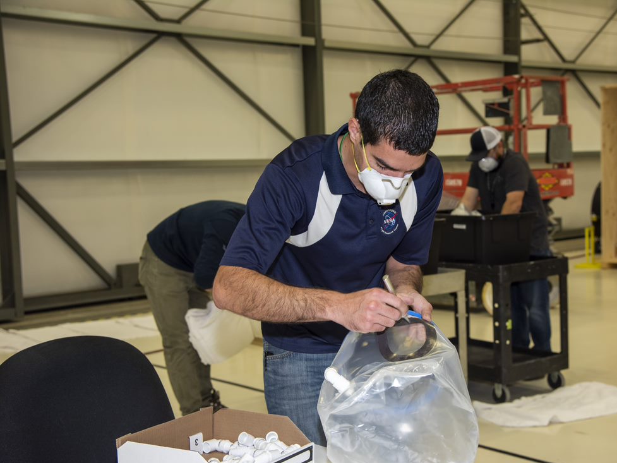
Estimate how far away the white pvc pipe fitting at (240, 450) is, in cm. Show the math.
Edge pixels: (229, 449), (252, 453)
Actual size ≈ 5.1 cm
Size in pixels = sqrt((252 - 229)^2 + (453 - 449)^2) = 23 px
Focal length ≈ 750 px
Depth = focal length * actual size / size in pixels = 750 * 5.1 / 23 = 166.3 cm
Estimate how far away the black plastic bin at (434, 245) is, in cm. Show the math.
Edge pixels: (439, 216), (428, 275)
Actual size ≈ 32.3 cm
Size in pixels = sqrt((439 - 428)^2 + (275 - 216)^2) = 60 px
Depth = focal length * actual size / size in pixels = 750 * 32.3 / 60 = 403.7 cm
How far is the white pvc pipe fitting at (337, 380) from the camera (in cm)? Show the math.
Edge pixels: (326, 368), (348, 389)
Actual size ≈ 6.2 cm
Size in pixels = sqrt((348 - 326)^2 + (389 - 368)^2) = 30 px
Depth = focal length * actual size / size in pixels = 750 * 6.2 / 30 = 155.0 cm
